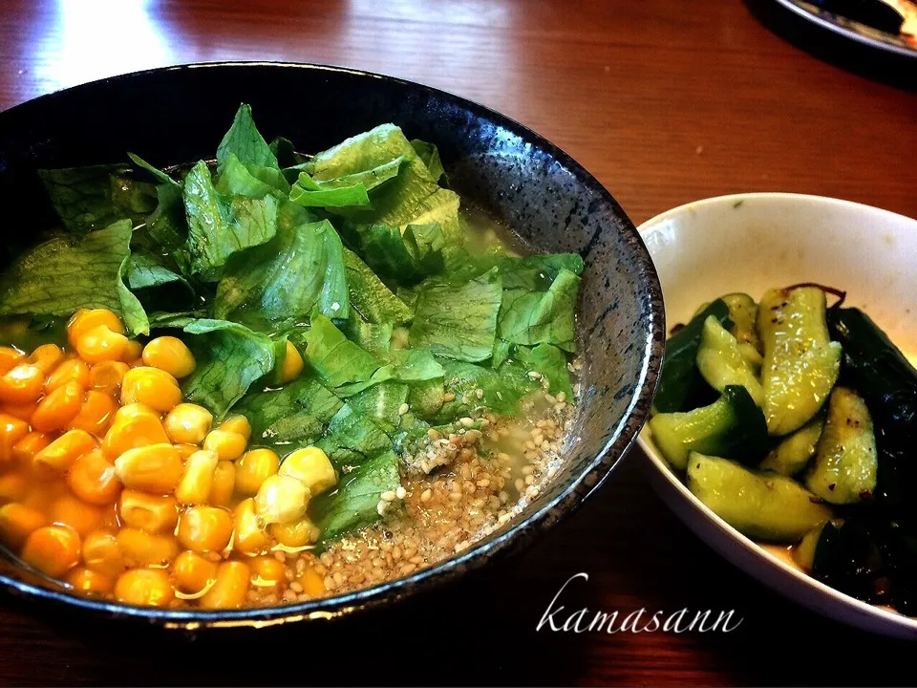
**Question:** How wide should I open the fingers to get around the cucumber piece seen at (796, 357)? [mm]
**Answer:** 16 mm

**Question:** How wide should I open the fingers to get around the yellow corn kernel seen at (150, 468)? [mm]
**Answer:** 8 mm

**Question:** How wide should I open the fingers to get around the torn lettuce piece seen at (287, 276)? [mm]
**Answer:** 29 mm

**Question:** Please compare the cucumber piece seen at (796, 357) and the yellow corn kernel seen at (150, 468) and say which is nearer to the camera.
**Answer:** The yellow corn kernel

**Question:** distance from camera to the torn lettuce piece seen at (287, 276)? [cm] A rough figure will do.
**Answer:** 21 cm

